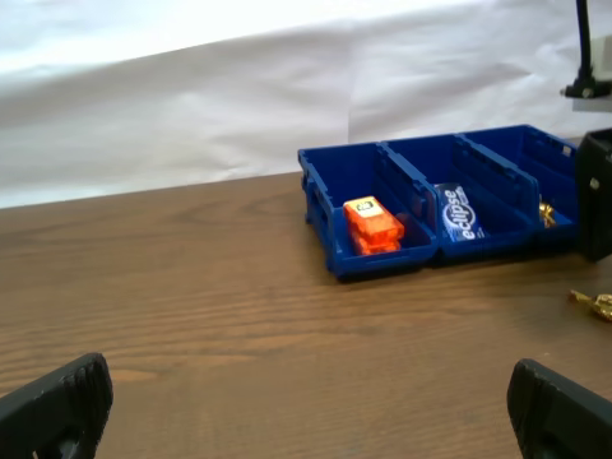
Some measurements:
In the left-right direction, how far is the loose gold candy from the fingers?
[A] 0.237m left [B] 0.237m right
[B]
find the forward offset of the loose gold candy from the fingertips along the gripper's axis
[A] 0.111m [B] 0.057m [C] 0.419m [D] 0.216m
[D]
